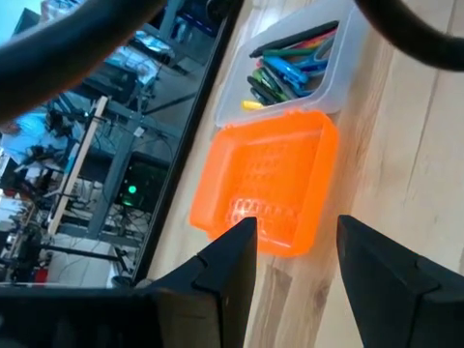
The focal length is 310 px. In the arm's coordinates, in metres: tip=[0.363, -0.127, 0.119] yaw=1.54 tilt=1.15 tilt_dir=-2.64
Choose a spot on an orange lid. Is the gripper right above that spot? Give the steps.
Orange lid: at (268, 184)
Going straight down, the gripper lands at: (451, 287)
Gap right in the picture ≈ -0.158 m
Gap up in the picture ≈ 0.139 m
Picture right, in the arm's axes = (cos(yaw), sin(yaw)) = (cos(1.54), sin(1.54)) = (0.031, 1.000)
Picture up, in the arm's axes = (-sin(yaw), cos(yaw)) = (-1.000, 0.031)
Move = gap right · picture right + gap up · picture up = -0.158 · (0.031, 1.000) + 0.139 · (-1.000, 0.031) = (-0.144, -0.154) m
New position = tip + move = (0.363, -0.127) + (-0.144, -0.154) = (0.219, -0.281) m
Distance to move = √((-0.144)² + (-0.154)²) = 0.211 m
Lined up (within 0.02 m)? 0.211 ≥ 0.02, so no
